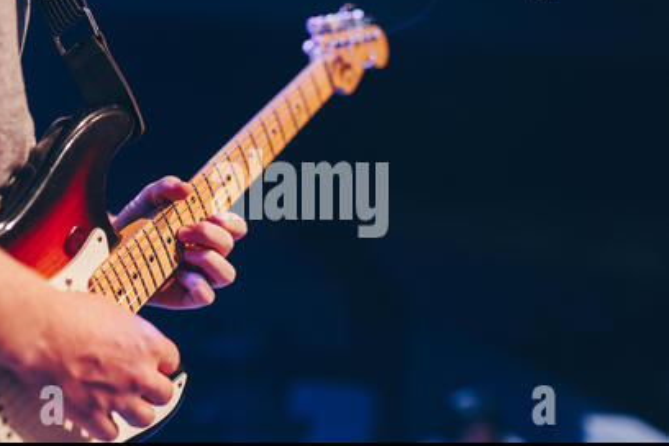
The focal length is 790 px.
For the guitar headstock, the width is 10 cm.
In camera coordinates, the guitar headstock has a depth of 92 cm.
